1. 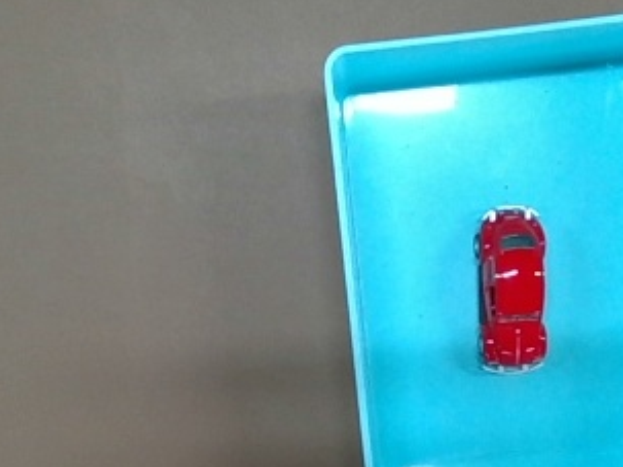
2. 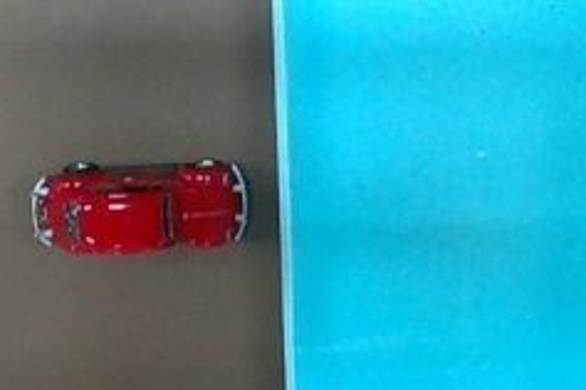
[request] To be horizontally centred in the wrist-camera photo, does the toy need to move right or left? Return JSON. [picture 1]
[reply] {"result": "left"}
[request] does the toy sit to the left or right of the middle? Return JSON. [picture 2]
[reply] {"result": "left"}
